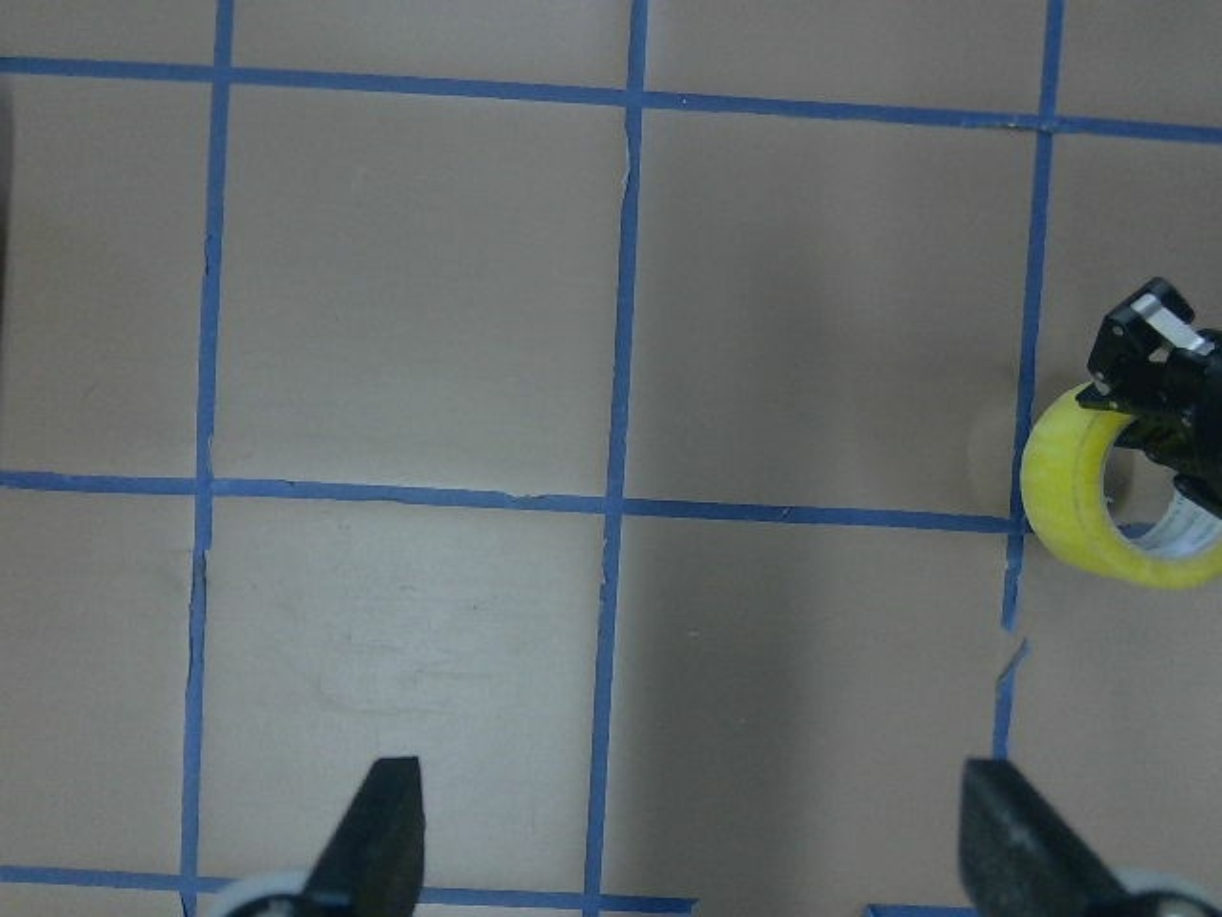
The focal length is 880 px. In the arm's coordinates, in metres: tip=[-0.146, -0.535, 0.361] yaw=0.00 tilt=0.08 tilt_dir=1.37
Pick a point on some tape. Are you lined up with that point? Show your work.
Tape: at (1177, 554)
Where the gripper would land: (628, 543)
Error right in the image ≈ 0.280 m
Error up in the image ≈ -0.001 m
Image right, in the arm's axes = (cos(yaw), sin(yaw)) = (cos(0.00), sin(0.00)) = (1.000, 0.000)
Image up, in the arm's axes = (-sin(yaw), cos(yaw)) = (0.000, 1.000)
Move = error right × image right + error up × image up = 0.280 × (1.000, 0.000) + (-0.001) × (0.000, 1.000) = (0.280, -0.001) m
Goal = tip + move = (-0.146, -0.535) + (0.280, -0.001) = (0.134, -0.536) m
Distance to move = √(0.280² + (-0.001)²) = 0.280 m
Lined up (within 0.02 m)? 0.280 ≥ 0.02, so no
